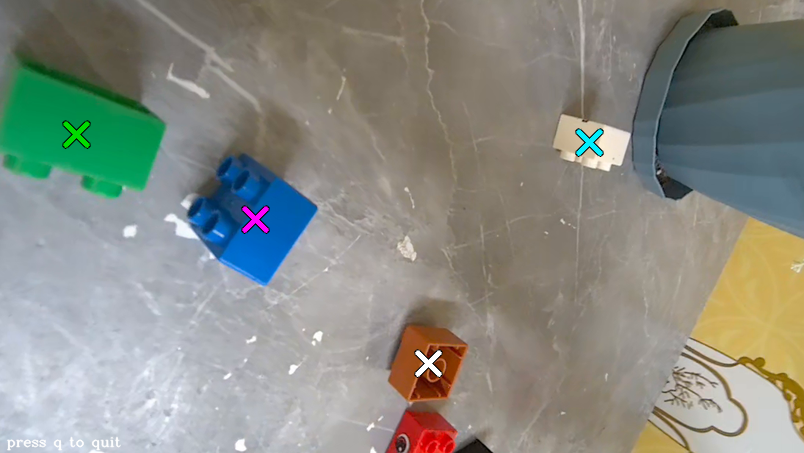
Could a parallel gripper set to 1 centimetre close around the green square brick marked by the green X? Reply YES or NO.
NO
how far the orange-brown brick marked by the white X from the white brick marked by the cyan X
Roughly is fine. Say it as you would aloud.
Fifteen centimetres
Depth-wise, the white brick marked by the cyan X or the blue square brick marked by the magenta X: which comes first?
The blue square brick
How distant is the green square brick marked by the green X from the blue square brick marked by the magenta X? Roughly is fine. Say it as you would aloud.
Five centimetres
